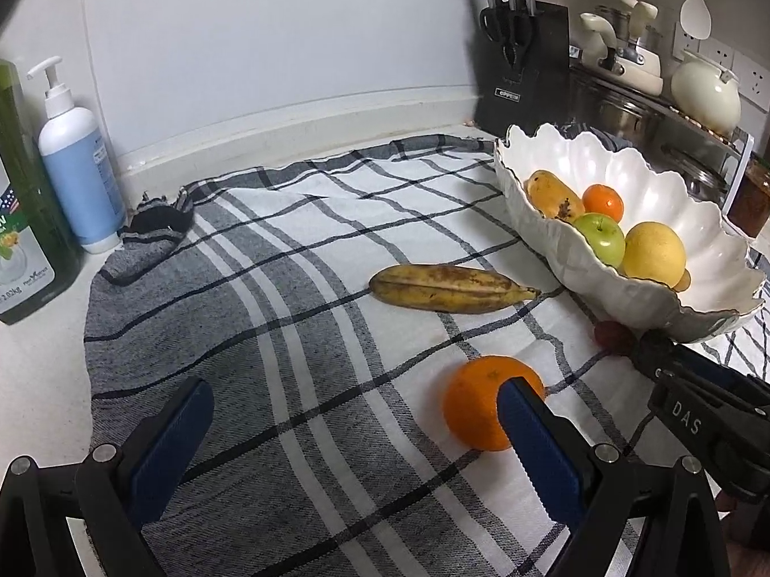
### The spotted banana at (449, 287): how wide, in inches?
Around 1.1 in across.

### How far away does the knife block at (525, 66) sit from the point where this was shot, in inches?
Close to 14.9 in.

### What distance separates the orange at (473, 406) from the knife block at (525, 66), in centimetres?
Straight line: 46.9 cm.

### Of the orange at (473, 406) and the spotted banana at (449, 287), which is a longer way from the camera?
That would be the spotted banana.

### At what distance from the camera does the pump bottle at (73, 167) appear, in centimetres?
It's about 20.7 cm away.

